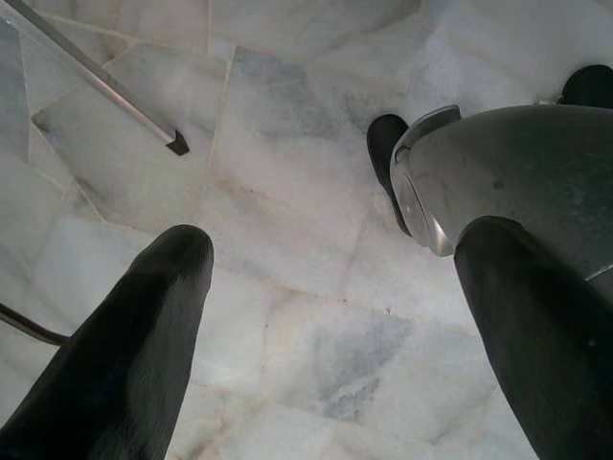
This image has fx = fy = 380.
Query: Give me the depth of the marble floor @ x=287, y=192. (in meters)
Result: 0.608 m
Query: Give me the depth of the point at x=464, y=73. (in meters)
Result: 0.531 m
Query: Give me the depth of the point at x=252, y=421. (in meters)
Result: 0.743 m
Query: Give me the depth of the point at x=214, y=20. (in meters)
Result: 0.547 m
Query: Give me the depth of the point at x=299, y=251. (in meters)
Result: 0.634 m
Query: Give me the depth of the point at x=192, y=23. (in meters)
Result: 0.551 m
